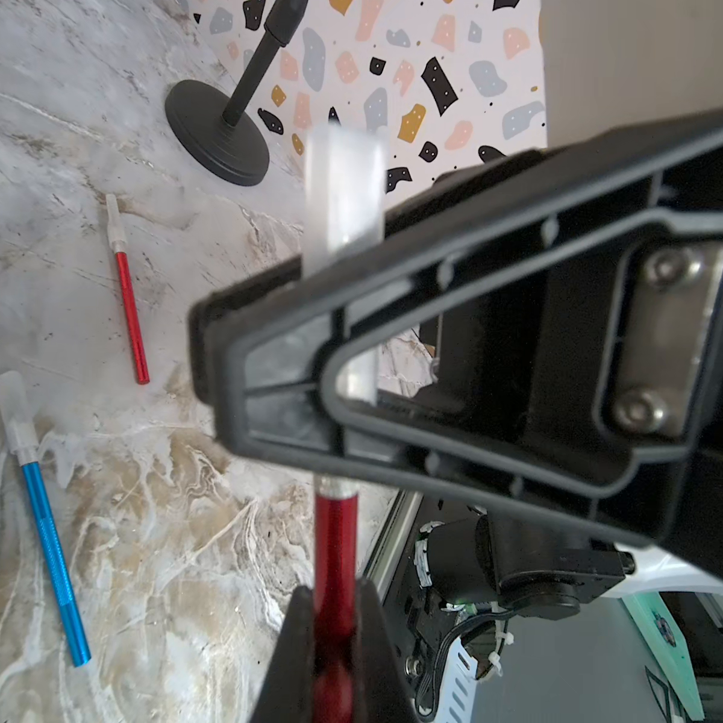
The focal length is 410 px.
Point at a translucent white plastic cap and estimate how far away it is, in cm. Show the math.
Pixel: (9, 382)
Edge pixels: (6, 372), (28, 463)
Span in pixels = sqrt((28 - 6)^2 + (463 - 372)^2) = 94 px
Physical span ≈ 4.7 cm
Depth = focal length * physical span / span in pixels = 410 * 4.7 / 94 = 20.5 cm
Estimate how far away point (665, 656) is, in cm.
66.3
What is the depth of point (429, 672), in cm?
32.3
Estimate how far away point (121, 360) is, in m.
0.27
